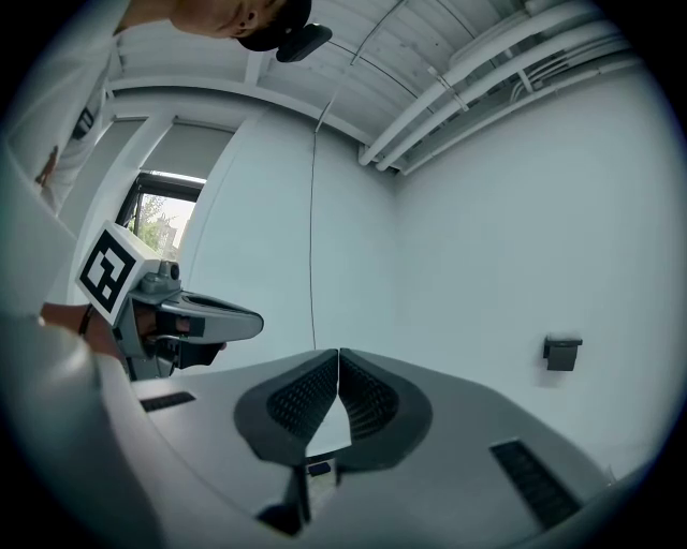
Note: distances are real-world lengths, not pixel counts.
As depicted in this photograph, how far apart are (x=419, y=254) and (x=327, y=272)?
0.758 metres

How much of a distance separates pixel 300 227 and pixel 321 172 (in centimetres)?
55.4

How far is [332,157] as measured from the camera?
4.181 ft

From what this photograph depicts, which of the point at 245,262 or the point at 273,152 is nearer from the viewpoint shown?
the point at 245,262

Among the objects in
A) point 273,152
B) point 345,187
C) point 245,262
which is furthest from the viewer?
point 345,187

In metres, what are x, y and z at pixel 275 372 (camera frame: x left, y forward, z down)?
(0.034, 0.070, 0.050)

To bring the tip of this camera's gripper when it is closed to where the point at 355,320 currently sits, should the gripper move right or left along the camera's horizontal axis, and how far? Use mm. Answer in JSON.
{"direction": "right", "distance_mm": 101}

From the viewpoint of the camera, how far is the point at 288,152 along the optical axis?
106.3 cm

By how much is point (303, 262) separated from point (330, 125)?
1.508m

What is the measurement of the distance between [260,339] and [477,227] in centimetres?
148.0

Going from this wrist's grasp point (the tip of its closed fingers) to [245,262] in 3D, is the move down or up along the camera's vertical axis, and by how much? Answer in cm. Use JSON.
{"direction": "up", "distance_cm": 10.8}

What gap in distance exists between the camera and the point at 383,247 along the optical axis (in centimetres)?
138.5

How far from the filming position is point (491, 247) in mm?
756

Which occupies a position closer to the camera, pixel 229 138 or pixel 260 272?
pixel 260 272

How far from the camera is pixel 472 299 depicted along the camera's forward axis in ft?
2.669

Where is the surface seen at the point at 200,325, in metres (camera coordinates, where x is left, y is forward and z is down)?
(0.128, 0.113, 0.048)

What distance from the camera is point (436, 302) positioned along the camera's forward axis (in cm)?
103.2

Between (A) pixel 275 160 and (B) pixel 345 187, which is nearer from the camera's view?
(A) pixel 275 160

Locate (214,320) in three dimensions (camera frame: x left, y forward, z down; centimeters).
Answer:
(11.8, 12.3, 4.4)

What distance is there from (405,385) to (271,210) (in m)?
1.105

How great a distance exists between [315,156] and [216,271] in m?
1.163

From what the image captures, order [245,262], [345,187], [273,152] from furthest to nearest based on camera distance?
[345,187] → [273,152] → [245,262]

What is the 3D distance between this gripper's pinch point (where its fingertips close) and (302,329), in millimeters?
912

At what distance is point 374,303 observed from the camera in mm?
1235

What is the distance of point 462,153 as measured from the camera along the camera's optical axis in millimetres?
953

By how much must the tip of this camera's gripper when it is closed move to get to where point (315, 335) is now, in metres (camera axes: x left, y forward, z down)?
(0.166, 0.859, 0.343)

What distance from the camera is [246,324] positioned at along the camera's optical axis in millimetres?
147
